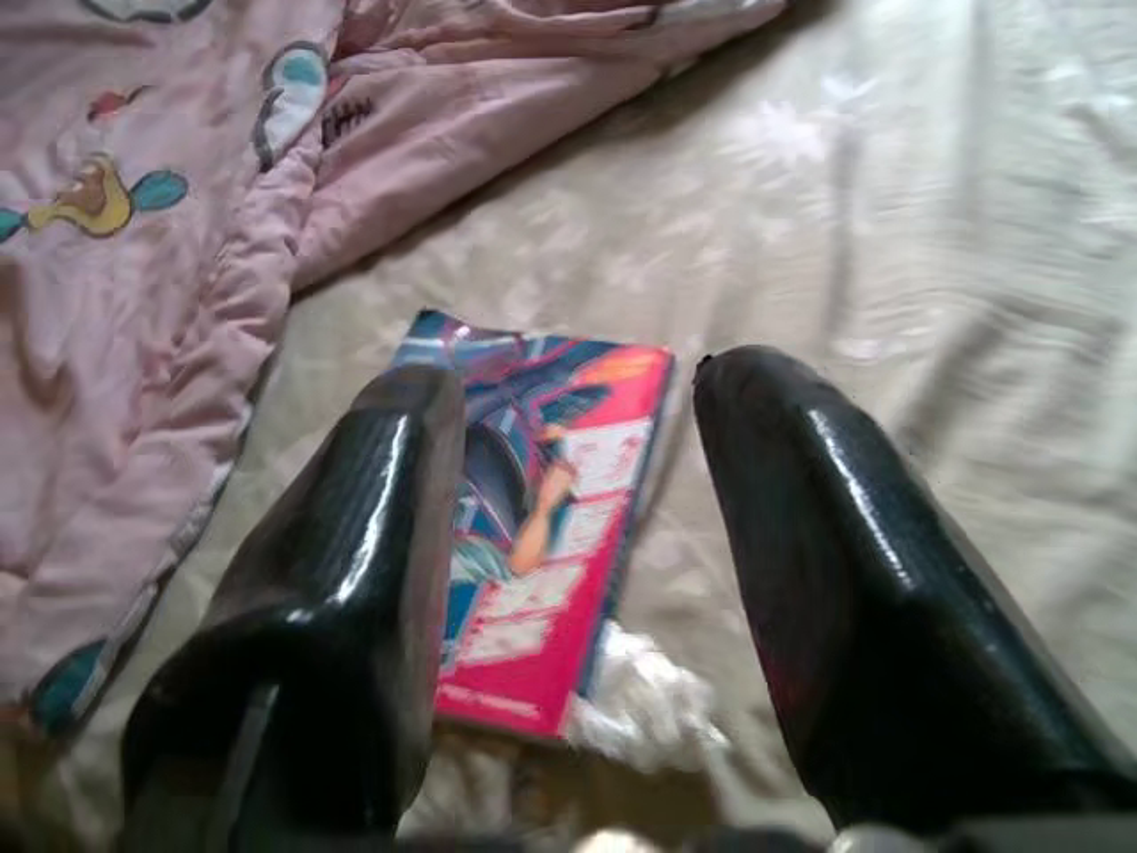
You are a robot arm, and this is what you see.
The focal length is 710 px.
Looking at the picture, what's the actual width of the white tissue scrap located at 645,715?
51 mm

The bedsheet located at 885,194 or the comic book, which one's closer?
The comic book

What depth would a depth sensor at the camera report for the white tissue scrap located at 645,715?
259 mm

